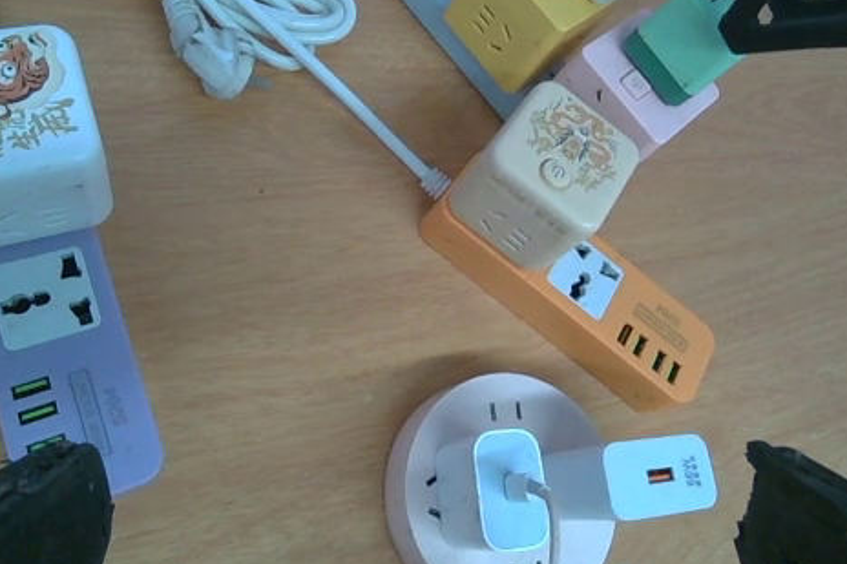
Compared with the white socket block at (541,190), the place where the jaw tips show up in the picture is lower.
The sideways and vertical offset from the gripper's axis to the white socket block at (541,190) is 4.7 centimeters right and 4.0 centimeters down.
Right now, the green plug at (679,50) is 27.5 centimeters from the gripper tips.
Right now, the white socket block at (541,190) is 20.8 centimeters from the gripper tips.
